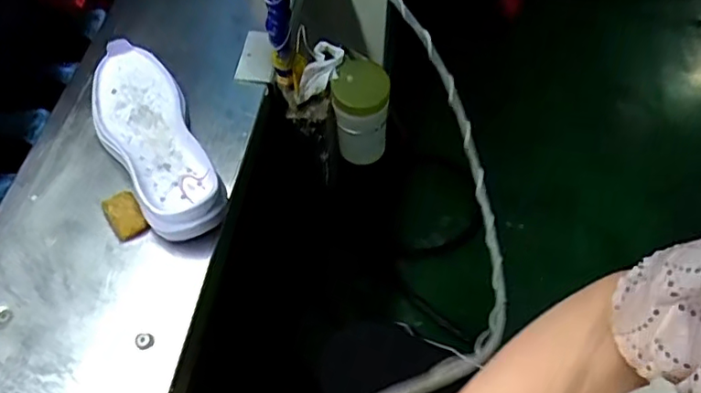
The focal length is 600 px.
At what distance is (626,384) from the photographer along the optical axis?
358mm

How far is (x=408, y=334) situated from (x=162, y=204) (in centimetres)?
34.2

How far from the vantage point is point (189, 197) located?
0.60 metres

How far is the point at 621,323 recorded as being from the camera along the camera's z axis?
343 mm

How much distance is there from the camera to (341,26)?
1075 mm

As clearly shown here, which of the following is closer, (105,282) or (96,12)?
(105,282)

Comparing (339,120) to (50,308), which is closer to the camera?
(50,308)

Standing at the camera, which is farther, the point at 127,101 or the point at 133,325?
the point at 127,101

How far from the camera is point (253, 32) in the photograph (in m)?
0.75

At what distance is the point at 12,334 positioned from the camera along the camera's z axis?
0.55 m

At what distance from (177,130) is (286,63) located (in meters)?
0.15

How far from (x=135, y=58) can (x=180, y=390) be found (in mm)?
382

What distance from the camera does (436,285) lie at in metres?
1.28

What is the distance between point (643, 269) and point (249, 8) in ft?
2.04

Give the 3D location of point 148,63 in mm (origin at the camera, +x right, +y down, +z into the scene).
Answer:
(-233, -154, 697)

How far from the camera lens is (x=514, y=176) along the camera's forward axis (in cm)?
144.8

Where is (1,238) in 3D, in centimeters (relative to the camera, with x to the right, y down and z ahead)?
(-34.8, 4.2, 60.1)

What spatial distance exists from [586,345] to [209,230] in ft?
1.22

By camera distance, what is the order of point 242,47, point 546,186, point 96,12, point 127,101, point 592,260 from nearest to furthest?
point 127,101
point 242,47
point 96,12
point 546,186
point 592,260

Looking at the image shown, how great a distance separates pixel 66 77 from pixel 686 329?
2.449ft

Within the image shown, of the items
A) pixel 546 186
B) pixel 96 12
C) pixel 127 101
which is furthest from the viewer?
pixel 546 186

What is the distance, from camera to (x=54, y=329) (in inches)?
21.71

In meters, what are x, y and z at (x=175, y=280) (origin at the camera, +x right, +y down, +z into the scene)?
(-0.170, 0.081, 0.586)
